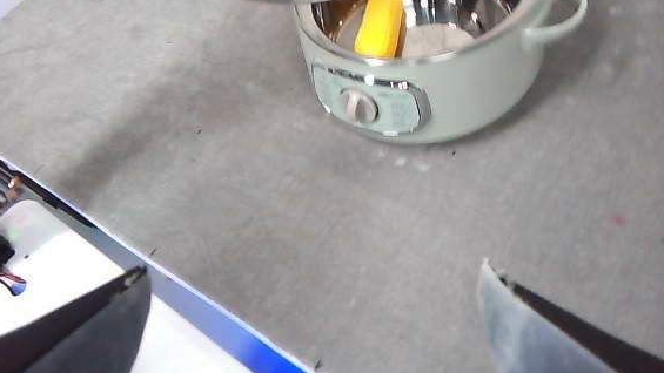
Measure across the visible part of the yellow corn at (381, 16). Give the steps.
Real size ≈ 3.8 cm
Edge pixels: (365, 13), (401, 21)
Size in pixels = sqrt((401 - 365)^2 + (21 - 13)^2) = 37 px
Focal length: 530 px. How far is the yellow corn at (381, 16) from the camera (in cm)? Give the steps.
Depth = focal length * real size / size in pixels = 530 * 3.8 / 37 = 54.4 cm
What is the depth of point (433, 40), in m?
0.596
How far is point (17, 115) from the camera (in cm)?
71.8
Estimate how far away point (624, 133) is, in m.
0.505
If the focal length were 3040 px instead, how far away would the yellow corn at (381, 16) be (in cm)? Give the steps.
Depth = focal length * real size / size in pixels = 3040 * 3.8 / 37 = 312.2 cm
